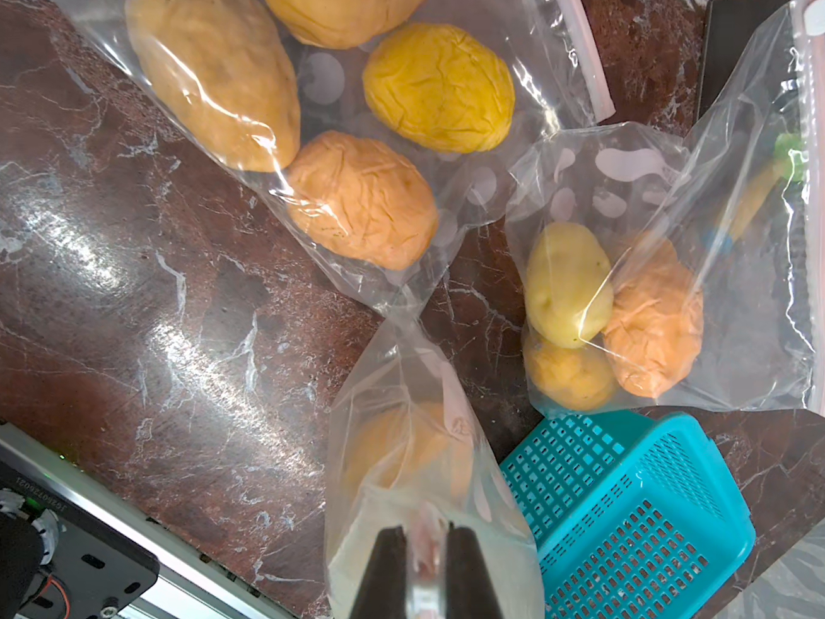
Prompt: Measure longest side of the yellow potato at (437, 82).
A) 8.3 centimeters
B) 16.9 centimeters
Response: A) 8.3 centimeters

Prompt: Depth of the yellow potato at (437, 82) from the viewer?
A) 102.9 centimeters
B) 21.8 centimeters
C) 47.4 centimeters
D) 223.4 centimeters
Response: B) 21.8 centimeters

